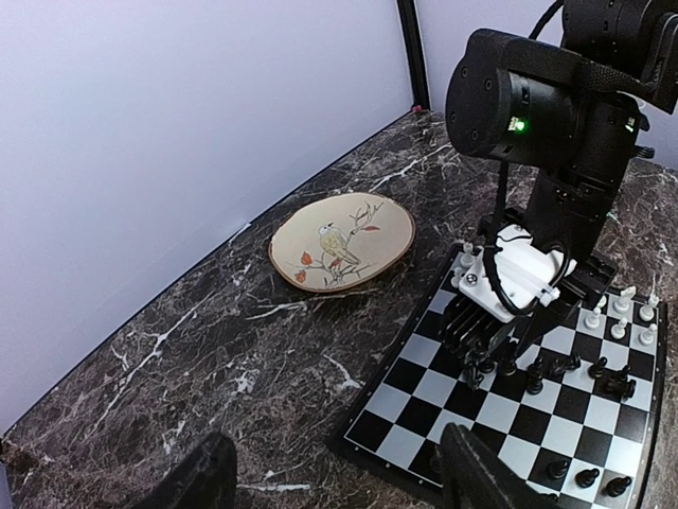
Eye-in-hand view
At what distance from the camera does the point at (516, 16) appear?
Its depth is about 573 millimeters.
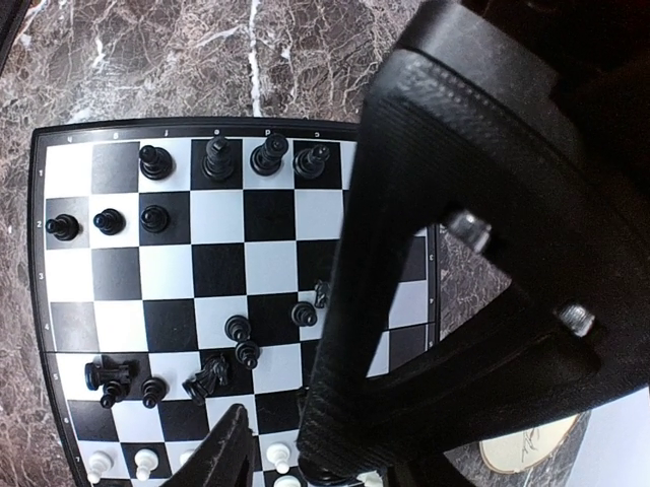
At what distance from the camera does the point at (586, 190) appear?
Its depth is about 32 millimeters.
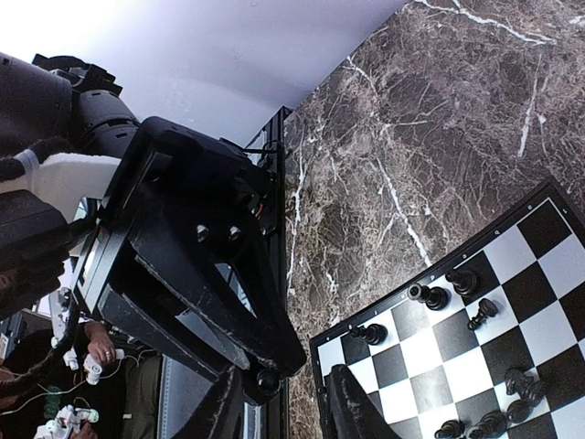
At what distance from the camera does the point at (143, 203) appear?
Its depth is about 108 millimeters.
